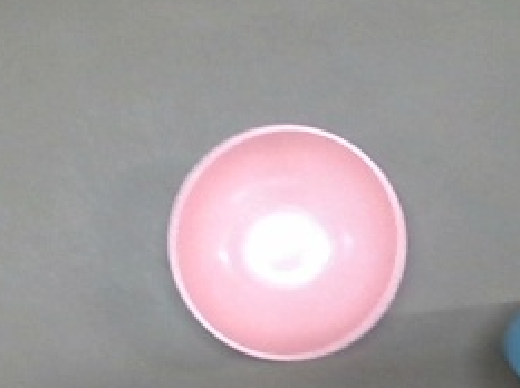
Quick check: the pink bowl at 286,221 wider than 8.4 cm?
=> yes
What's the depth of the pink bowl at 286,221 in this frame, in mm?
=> 538
